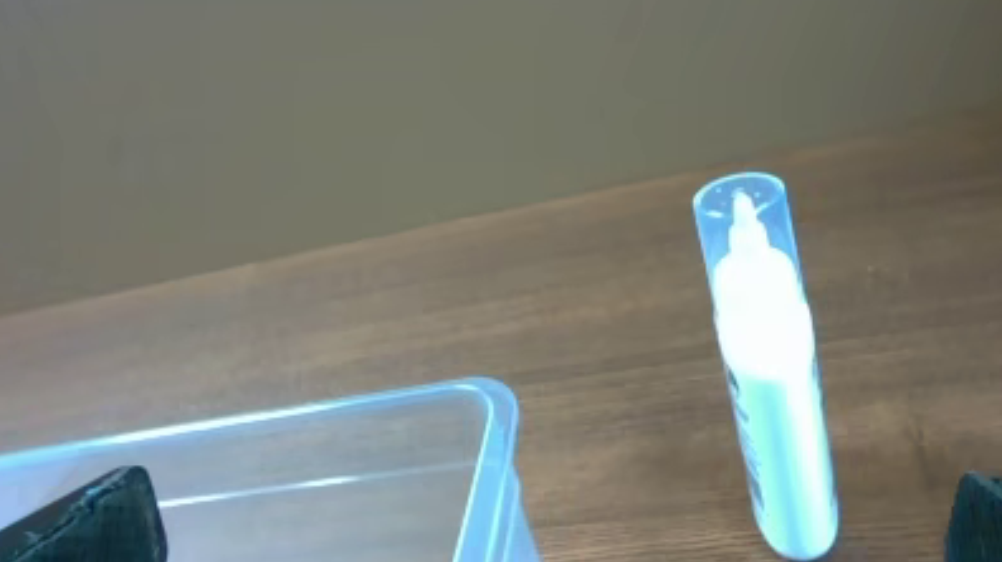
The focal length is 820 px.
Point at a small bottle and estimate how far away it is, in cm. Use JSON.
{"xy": [745, 216], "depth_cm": 26.0}
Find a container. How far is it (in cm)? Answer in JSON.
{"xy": [350, 543], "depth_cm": 32.1}
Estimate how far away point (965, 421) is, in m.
0.336
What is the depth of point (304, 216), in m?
0.670
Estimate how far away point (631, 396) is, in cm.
40.8
